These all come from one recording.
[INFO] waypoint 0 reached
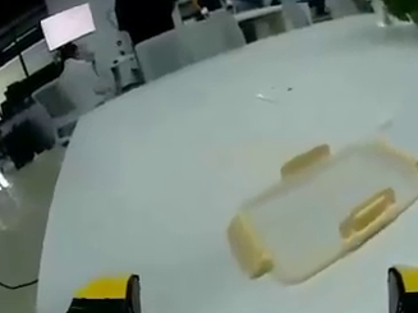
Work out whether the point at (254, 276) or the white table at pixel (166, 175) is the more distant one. the white table at pixel (166, 175)
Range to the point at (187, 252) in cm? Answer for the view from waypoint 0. 25.4 centimetres
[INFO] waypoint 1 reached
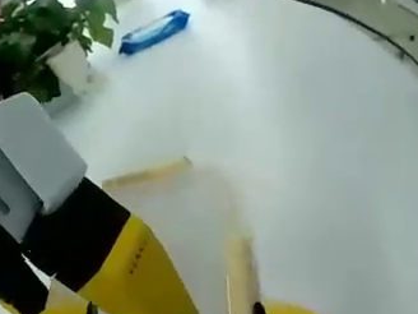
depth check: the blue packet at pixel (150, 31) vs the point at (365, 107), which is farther the blue packet at pixel (150, 31)
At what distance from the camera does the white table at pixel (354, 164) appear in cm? 20.0 centimetres
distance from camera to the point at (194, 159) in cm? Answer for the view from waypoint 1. 26.8 centimetres
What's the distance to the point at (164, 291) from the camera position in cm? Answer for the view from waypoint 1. 7.9 centimetres
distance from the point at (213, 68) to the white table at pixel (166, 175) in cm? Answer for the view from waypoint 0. 55.2 centimetres
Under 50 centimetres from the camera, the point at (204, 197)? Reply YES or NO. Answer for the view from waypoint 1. YES
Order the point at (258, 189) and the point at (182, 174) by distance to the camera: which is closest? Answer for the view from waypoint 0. the point at (258, 189)
